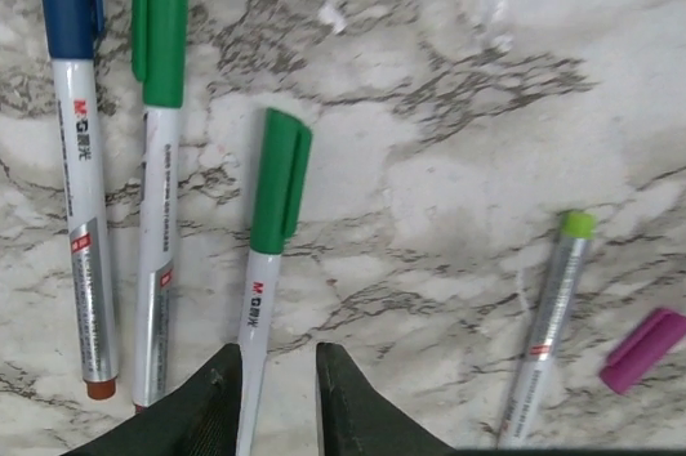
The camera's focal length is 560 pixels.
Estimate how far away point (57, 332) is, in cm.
17.4
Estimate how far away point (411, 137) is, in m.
0.18
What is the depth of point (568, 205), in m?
0.20
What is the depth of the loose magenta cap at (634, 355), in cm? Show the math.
Physical span: about 4.1 cm
Endpoints: (605, 384), (679, 313)
Span in the image = sqrt((679 - 605)^2 + (384 - 313)^2) = 103 px
Distance = focal length * physical span / span in the image = 560 * 4.1 / 103 = 22.3 cm
